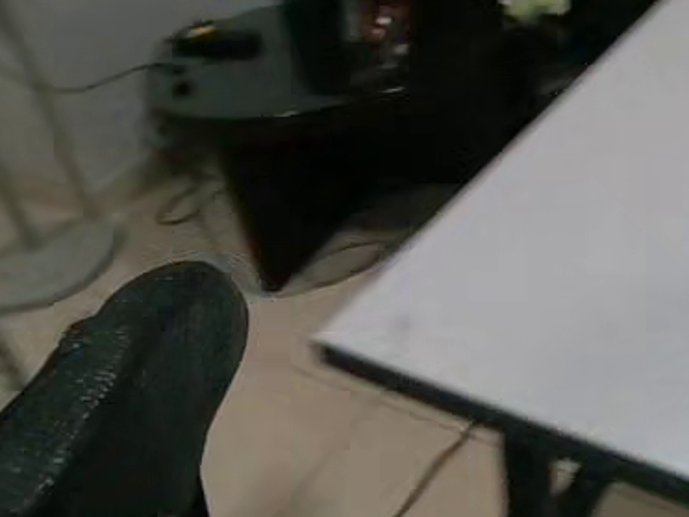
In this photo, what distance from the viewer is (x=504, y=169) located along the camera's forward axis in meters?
0.451

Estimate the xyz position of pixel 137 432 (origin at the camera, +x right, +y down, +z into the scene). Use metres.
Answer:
(-0.019, 0.016, 0.071)

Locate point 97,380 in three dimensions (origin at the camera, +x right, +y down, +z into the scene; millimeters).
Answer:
(-22, 11, 70)

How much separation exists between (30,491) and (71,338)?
0.068ft

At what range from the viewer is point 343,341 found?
352 mm

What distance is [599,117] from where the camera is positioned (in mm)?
481

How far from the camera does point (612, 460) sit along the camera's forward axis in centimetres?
27.1

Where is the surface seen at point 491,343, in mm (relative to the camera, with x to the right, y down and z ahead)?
(65, 38, 332)

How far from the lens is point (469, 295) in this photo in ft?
1.190

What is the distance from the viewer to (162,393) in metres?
0.076

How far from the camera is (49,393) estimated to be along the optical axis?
6.9 centimetres

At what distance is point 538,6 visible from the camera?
123.1cm

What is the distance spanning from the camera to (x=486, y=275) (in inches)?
14.65
